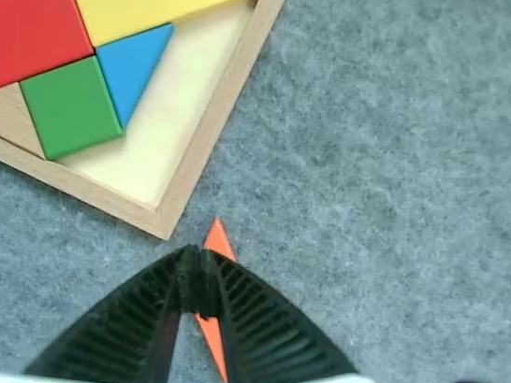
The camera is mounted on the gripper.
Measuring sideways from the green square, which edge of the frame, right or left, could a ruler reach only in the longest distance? right
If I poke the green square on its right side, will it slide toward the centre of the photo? no
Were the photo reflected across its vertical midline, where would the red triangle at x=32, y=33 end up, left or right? right
